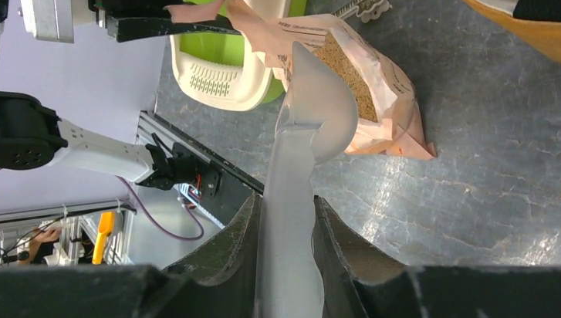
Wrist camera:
the surface at [102, 258] distance from viewpoint ... 110.5 cm
the surface at [349, 40] depth beyond the surface at [278, 159] ... 16.3 cm
the surface at [223, 260] distance from lens ... 8.0 cm
d(the surface at [349, 40], the surface at [502, 197]) ... 26.5 cm
nearest to cam (the surface at [502, 197]|the surface at [205, 218]) ... the surface at [502, 197]
camera range to the surface at [107, 214] ... 106.3 cm
d(the surface at [223, 260], the surface at [107, 214]) ... 112.8 cm
